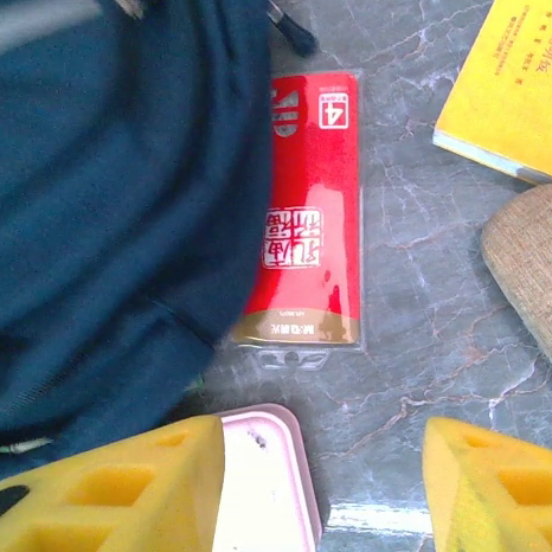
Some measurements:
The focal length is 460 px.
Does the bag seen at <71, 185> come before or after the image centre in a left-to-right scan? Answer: Before.
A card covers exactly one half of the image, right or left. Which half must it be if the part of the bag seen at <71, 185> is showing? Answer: Right.
